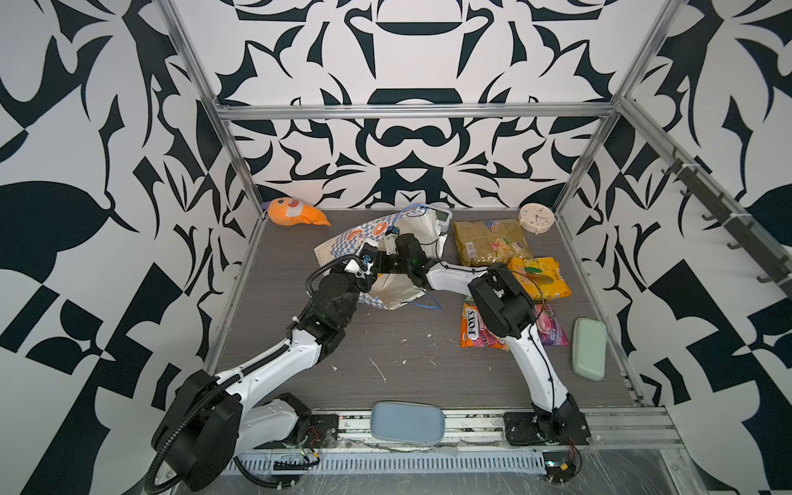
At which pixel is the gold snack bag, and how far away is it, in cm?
(477, 242), 107.4 cm
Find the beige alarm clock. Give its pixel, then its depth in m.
(535, 218), 1.172 m
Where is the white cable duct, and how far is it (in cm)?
(280, 465), 73.5 cm
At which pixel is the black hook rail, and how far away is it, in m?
(778, 276), 0.514 m
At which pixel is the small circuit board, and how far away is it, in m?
(560, 465), 0.716 m
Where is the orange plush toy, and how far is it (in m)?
(281, 211), 1.124 m
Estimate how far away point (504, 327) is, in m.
0.601
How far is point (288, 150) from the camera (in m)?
1.074
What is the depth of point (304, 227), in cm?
115.9
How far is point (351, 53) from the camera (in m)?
0.840
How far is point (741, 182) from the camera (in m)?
0.613
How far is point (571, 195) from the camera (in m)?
1.186
